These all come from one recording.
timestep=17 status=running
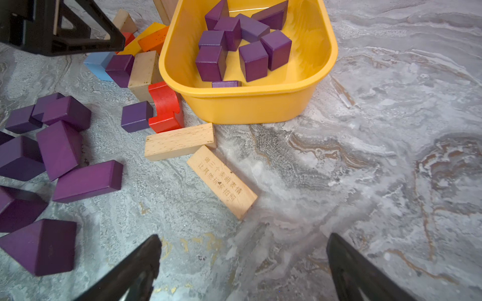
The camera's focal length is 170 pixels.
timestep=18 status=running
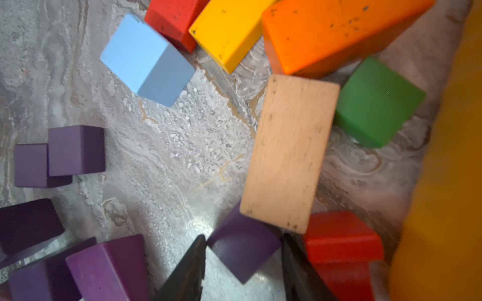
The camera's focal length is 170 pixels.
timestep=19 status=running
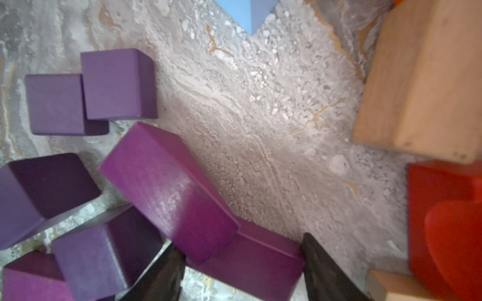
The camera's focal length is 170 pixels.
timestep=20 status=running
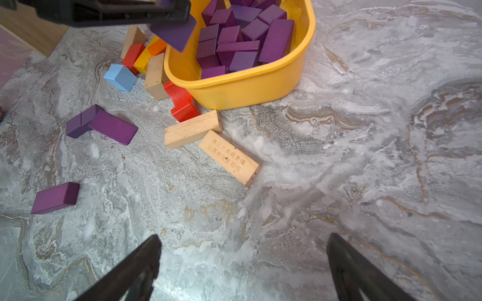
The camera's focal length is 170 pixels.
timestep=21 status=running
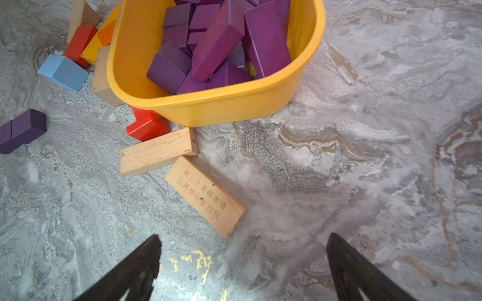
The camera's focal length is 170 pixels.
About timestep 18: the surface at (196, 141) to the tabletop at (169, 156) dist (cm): 2.2
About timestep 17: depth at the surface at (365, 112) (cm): 19.3
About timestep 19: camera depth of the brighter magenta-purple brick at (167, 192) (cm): 7.3
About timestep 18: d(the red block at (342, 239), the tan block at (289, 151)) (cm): 3.9
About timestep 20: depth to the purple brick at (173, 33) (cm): 14.2
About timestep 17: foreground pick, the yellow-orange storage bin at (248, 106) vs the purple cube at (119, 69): yellow-orange storage bin
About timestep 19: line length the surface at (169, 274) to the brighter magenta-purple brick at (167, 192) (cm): 3.7
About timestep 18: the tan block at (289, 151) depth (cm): 7.1
